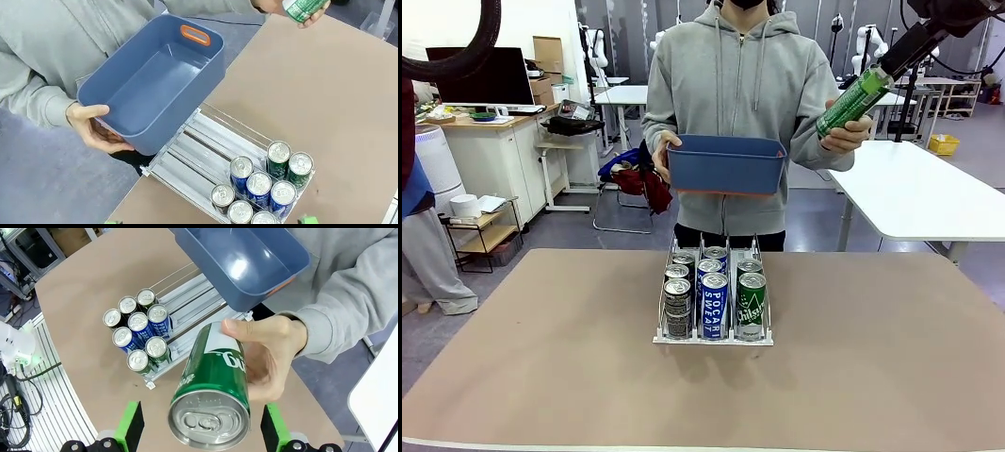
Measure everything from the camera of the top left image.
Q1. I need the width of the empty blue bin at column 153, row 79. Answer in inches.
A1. Just about 11.5 in.

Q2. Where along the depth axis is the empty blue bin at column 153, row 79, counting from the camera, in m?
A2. 0.717 m.

